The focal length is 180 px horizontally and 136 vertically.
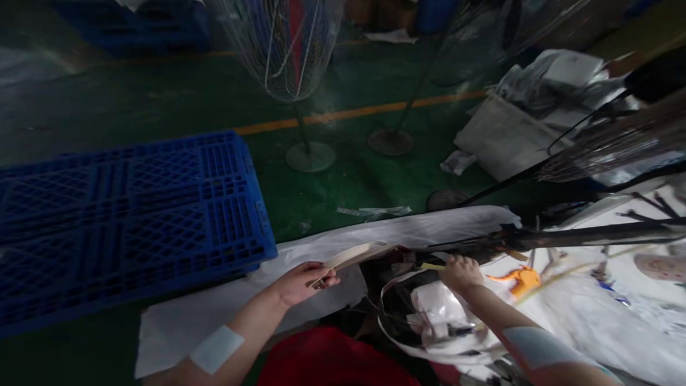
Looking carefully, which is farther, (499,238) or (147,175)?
(147,175)

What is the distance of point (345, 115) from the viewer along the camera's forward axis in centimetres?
166.5

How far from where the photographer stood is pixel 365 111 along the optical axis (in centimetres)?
160.7

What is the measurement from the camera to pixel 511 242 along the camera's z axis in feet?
1.577

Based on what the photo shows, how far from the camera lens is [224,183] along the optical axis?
0.950 m

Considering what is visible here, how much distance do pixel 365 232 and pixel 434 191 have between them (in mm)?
728

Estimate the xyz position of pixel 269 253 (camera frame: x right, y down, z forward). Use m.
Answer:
(-0.314, 0.345, 0.794)

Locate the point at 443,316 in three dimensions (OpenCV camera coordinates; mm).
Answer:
(250, 409, 412)

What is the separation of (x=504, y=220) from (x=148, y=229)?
6.195ft

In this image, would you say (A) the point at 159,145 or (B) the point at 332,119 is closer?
(A) the point at 159,145

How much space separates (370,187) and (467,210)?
701 mm

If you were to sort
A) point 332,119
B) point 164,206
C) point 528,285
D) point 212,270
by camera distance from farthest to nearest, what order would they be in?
point 332,119 > point 164,206 > point 212,270 > point 528,285

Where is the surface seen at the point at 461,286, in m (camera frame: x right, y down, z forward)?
(0.256, 0.268, 0.358)

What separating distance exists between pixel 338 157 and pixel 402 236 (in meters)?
0.959

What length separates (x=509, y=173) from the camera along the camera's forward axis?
1.201 metres

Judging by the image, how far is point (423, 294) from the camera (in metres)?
0.434

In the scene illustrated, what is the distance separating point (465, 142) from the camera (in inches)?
58.51

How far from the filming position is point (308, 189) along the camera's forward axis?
1395mm

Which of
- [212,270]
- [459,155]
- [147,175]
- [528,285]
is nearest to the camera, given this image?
[528,285]

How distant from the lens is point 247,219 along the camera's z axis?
0.861 metres

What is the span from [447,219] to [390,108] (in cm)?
130.8

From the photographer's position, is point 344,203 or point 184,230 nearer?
point 184,230

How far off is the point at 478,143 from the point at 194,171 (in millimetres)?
1881
